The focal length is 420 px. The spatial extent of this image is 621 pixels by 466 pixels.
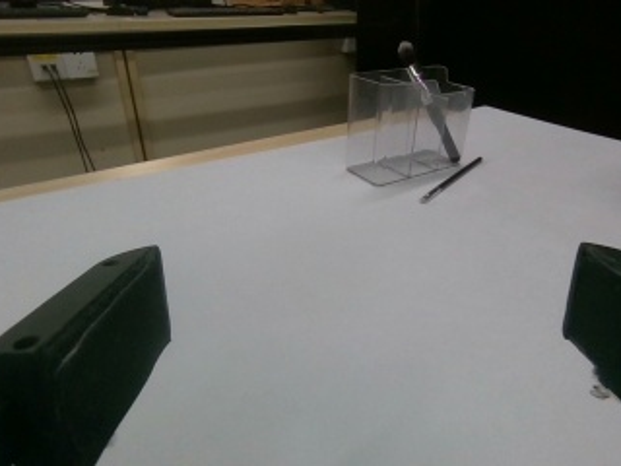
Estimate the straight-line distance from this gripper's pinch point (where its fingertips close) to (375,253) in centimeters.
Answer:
21.1

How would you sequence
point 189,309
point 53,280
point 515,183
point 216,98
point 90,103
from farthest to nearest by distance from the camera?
point 216,98, point 90,103, point 515,183, point 53,280, point 189,309

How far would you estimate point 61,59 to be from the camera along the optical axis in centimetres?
124.9

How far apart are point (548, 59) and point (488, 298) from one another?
0.99 meters

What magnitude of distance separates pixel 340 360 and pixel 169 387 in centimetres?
8.9

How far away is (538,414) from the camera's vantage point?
0.20 metres

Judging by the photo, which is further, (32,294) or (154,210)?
(154,210)

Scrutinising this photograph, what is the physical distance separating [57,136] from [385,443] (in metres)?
1.47

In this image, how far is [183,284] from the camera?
0.942 feet

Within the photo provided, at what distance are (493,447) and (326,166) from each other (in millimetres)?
338

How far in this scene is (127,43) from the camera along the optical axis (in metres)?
1.01

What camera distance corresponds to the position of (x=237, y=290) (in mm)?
282

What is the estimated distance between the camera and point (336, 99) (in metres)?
1.93

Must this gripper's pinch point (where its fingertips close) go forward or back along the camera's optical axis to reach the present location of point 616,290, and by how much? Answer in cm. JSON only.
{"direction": "back", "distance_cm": 3.8}

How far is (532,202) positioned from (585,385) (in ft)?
0.73

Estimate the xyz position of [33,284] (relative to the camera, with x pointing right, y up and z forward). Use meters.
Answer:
(-0.185, -0.034, 0.287)

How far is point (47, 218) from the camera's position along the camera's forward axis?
0.36m

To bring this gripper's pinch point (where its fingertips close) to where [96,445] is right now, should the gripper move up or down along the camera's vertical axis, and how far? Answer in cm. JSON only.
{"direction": "down", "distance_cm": 2.6}

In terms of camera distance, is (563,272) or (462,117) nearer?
(563,272)

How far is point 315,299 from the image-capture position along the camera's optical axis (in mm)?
274

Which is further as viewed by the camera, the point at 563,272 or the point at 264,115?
the point at 264,115

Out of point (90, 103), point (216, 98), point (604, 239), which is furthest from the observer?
point (216, 98)

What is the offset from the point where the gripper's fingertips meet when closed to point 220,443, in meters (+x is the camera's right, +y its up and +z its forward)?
(-0.054, -0.086, 0.076)

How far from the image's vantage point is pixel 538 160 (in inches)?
19.55

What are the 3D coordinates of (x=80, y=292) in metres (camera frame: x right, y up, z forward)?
(-0.040, -0.010, 0.074)

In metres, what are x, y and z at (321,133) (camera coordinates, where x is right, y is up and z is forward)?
(0.017, 0.154, 0.647)

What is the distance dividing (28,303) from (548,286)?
13.56 inches
